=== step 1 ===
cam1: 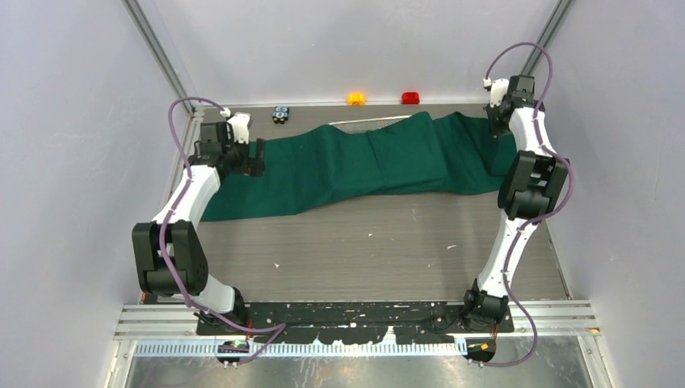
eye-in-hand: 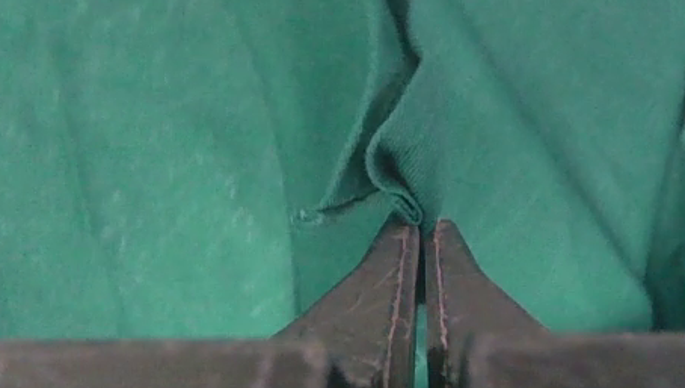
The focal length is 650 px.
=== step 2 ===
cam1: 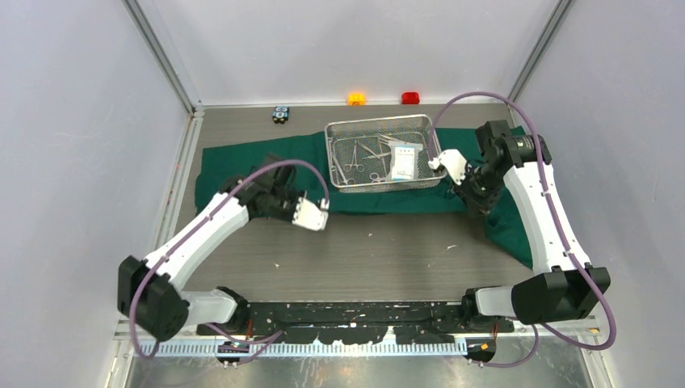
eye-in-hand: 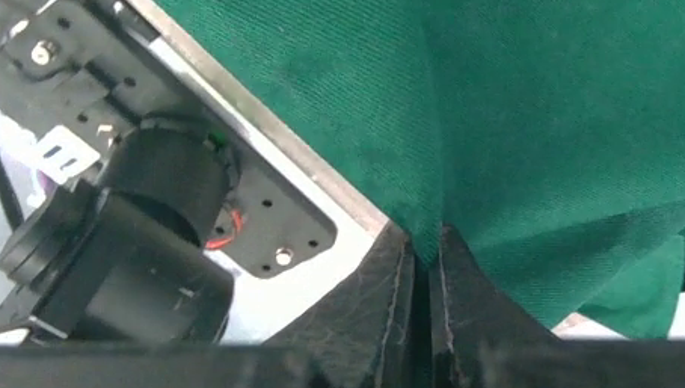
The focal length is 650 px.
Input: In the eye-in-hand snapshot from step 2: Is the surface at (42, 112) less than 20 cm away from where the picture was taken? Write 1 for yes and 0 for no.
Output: 0
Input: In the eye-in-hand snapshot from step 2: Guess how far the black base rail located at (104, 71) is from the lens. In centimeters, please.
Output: Close to 34.9 cm.
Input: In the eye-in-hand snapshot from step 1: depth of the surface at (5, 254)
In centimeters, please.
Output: The camera is 22.7 cm from the surface at (5, 254).
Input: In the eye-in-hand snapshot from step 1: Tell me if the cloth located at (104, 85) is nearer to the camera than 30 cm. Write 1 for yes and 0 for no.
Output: 1
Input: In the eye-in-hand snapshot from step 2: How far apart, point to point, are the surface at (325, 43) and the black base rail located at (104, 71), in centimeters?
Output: Straight line: 24.9 cm.
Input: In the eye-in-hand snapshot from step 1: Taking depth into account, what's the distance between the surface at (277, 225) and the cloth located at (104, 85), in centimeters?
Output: Best guess: 7.1 cm.
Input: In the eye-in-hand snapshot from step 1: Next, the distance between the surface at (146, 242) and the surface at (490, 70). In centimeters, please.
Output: Looks like 13.1 cm.
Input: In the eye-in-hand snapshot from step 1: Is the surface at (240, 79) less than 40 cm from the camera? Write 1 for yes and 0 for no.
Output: 1
